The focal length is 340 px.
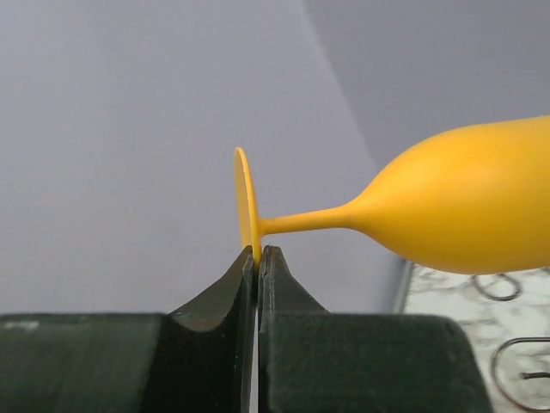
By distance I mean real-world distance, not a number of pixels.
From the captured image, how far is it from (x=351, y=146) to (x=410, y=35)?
207 mm

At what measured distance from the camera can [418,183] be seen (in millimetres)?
146

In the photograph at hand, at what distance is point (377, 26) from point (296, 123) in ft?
0.656

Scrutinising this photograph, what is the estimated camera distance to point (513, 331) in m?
0.583

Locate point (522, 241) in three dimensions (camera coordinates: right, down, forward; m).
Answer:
(0.102, 0.013, 0.139)

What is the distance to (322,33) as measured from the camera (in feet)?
1.819

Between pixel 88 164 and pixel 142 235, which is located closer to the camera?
pixel 88 164

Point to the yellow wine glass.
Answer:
[464, 198]

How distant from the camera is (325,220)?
0.146 metres

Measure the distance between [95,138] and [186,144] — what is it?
0.299 feet

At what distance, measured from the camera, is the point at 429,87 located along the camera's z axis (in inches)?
22.01

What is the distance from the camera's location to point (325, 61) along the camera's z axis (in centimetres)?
57.8

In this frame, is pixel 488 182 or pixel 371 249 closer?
pixel 488 182

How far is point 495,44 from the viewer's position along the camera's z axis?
1.563 ft

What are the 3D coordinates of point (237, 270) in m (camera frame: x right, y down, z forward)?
(-0.013, 0.019, 0.109)

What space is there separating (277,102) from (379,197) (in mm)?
356

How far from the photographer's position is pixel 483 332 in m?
0.605

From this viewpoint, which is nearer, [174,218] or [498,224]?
[498,224]
